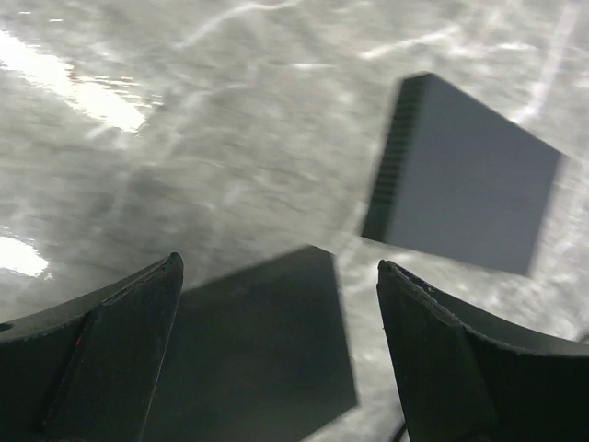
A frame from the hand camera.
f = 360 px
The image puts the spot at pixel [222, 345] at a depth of 16 centimeters.
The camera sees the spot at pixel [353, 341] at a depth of 24 centimeters.
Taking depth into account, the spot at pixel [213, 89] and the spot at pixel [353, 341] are 17 centimeters apart.
